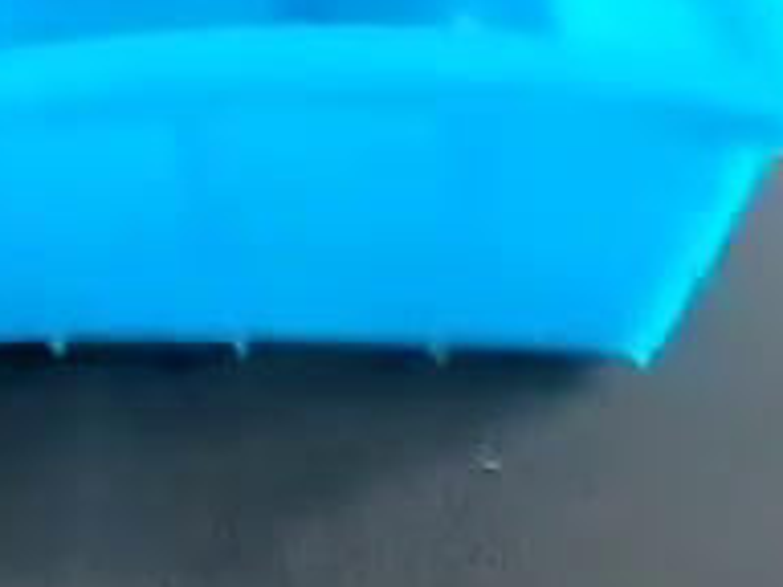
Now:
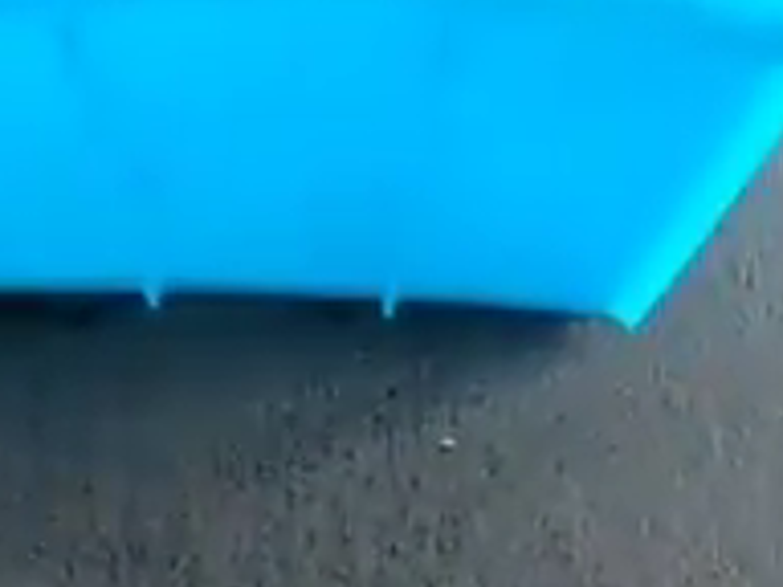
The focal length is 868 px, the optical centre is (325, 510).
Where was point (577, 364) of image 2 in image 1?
[601, 399]
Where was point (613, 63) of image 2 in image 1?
[614, 142]
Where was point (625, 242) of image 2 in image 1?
[628, 295]
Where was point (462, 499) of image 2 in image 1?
[508, 519]
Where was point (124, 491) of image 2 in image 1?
[215, 515]
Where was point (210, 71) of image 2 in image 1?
[291, 158]
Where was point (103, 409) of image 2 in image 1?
[196, 446]
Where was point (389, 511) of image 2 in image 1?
[445, 530]
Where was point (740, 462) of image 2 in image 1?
[751, 483]
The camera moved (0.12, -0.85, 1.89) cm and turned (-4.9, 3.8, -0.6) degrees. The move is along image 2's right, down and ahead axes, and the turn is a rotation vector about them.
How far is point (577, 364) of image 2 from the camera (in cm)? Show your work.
Match in image 1: (601, 399)
Lens distortion: too large to triangulate
Estimated depth: about 12.4 cm
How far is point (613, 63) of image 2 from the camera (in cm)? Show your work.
Match in image 1: (614, 142)
Lens distortion: too large to triangulate
Estimated depth: about 7.3 cm
